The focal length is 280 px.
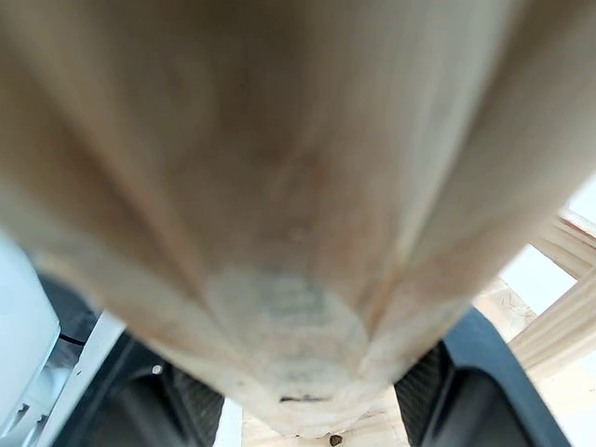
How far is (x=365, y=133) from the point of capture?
0.143 feet

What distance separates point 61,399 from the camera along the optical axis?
254mm

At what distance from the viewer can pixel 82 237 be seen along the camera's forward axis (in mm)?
41

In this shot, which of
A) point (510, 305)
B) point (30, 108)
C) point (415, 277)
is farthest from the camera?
point (510, 305)

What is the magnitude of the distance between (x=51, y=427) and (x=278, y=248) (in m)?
0.323

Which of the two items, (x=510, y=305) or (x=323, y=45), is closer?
(x=323, y=45)

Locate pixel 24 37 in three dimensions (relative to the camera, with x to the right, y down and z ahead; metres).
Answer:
(-0.041, -0.028, 0.039)

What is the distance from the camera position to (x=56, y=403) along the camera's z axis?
0.252 meters

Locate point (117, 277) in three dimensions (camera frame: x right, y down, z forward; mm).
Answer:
(-35, 9, 52)

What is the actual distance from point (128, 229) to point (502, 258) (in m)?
0.071

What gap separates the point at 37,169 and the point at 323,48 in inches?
1.62

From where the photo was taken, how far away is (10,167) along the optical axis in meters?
0.037

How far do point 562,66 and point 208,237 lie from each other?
0.206 feet

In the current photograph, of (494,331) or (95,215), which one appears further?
(494,331)

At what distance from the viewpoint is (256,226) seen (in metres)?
0.051

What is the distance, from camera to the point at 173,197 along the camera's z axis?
4.9 cm

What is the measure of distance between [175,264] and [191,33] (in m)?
0.038

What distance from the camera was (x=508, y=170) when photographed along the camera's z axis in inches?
1.75

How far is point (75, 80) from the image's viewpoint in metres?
0.040

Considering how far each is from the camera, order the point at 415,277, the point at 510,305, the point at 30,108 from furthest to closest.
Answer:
1. the point at 510,305
2. the point at 415,277
3. the point at 30,108

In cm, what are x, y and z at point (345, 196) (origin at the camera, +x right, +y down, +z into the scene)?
(0.7, -0.6, 4.5)
